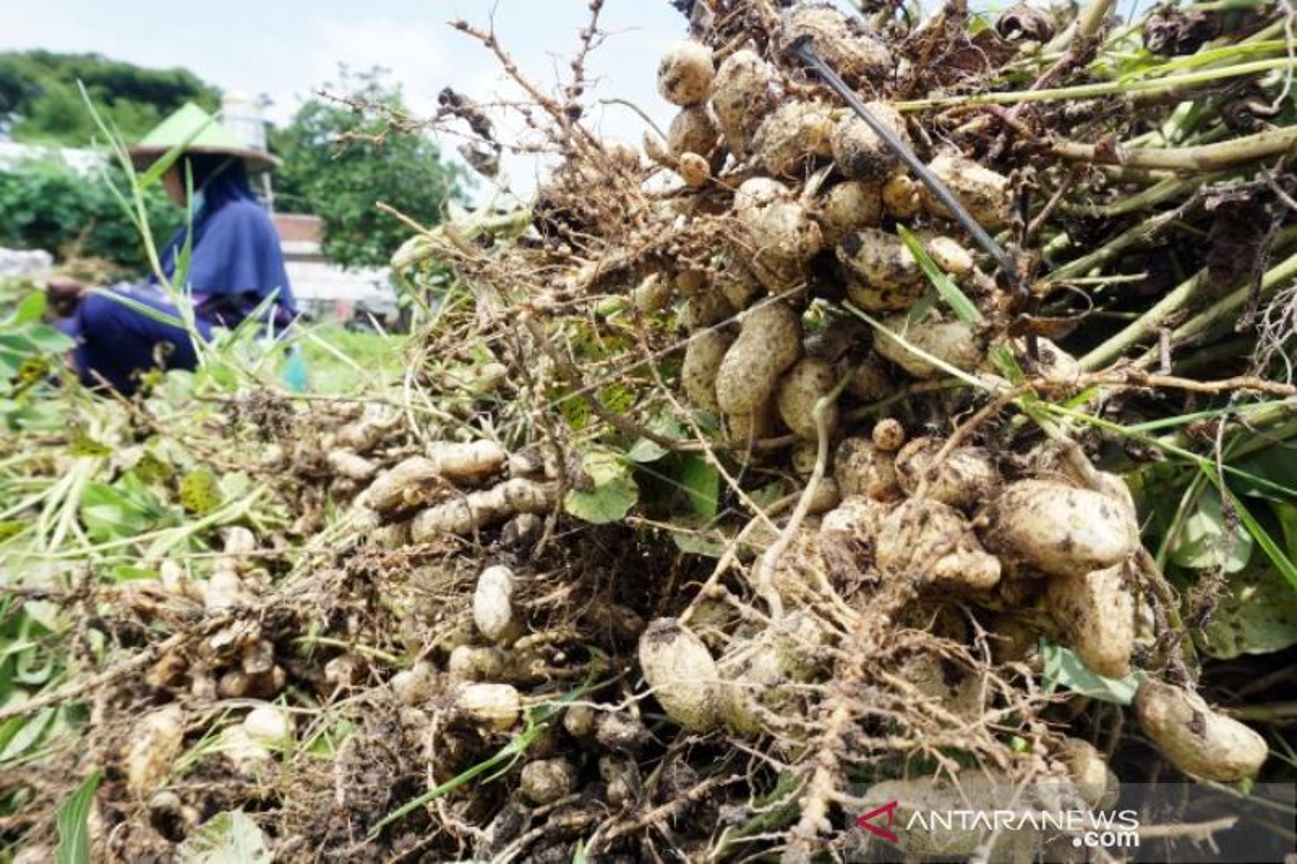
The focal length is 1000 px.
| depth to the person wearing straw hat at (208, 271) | 3.01m. |
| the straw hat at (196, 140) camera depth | 3.18m. |
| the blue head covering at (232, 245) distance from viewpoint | 3.10m. |
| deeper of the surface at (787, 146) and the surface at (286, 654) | The surface at (286, 654). |
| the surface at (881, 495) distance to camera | 1.21m. |
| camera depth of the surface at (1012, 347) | 1.15m. |
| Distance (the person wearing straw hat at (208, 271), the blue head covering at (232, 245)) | 0.14m. |
